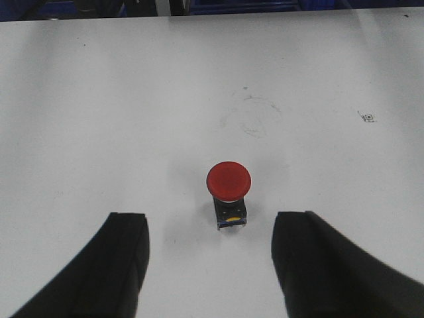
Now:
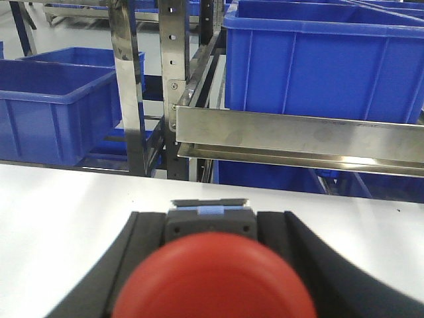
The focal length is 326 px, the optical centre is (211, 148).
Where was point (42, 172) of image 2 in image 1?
out of view
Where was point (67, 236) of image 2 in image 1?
[10, 91]
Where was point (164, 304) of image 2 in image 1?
moved
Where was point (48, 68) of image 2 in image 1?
out of view
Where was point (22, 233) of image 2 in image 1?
out of view
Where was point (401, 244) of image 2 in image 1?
[409, 49]
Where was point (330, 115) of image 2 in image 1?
out of view
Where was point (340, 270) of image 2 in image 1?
on the gripper
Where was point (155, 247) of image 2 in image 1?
on the gripper
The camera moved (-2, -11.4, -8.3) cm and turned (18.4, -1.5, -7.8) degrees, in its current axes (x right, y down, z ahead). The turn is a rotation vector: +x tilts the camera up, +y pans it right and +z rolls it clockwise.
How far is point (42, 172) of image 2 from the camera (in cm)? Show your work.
Match in image 1: out of view, so can't triangulate
Estimated depth ≈ 67.6 cm
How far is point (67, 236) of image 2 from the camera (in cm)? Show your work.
Match in image 1: (10, 91)
Lens distortion: small
Without the rotation = (10, 91) rotated by (-18.4, 1.5, 7.8) degrees = (27, 171)
Disparity in y = 171 - 236 = -65 px
Pixels from centre = 171 - 148 = 23 px
Depth = (focal length × move down - pixels from centre × move ahead) / disparity = (326 × (-11.4) - 23 × (-8.3)) / (-65) = (-3716.4 - (-190.9)) / (-65) = -3525.5 / (-65) = 54.2 cm
